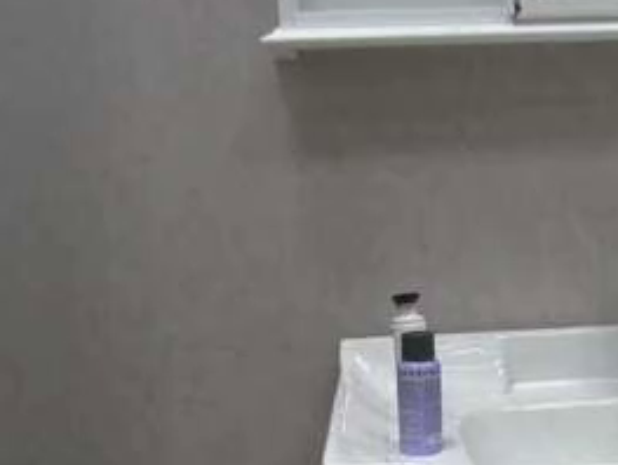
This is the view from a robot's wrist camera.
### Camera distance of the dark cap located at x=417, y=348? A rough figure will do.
around 0.9 m

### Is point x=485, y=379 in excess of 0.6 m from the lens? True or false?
true

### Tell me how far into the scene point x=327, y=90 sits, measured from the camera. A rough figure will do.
around 1.2 m

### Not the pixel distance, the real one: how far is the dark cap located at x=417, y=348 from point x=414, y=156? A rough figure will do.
around 0.4 m

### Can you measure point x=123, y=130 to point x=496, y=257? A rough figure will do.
around 0.5 m

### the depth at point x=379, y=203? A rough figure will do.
around 1.2 m

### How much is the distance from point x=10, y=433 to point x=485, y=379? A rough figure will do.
around 0.6 m

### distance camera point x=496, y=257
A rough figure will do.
around 1.2 m

